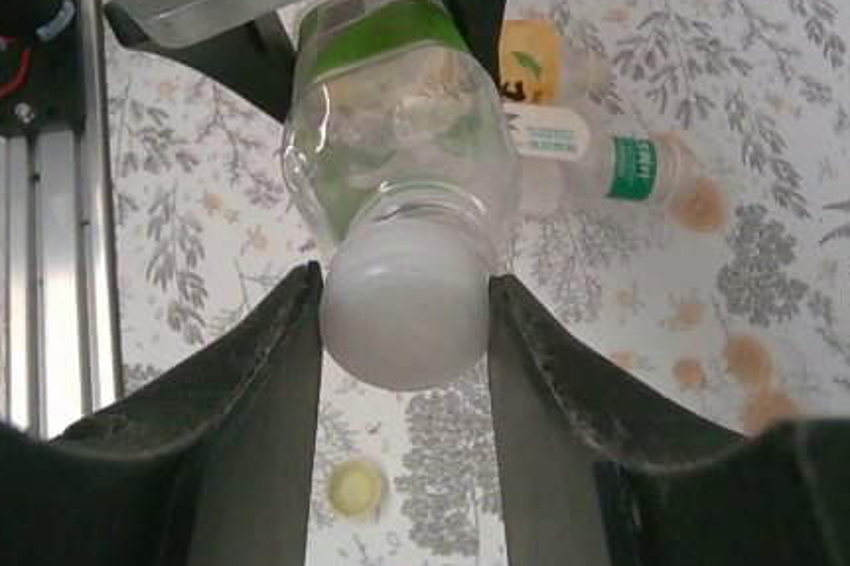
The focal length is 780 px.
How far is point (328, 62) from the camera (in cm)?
19.8
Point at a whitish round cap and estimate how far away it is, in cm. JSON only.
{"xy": [405, 312], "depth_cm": 14.1}
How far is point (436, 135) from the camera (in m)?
0.178
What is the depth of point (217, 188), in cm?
50.8
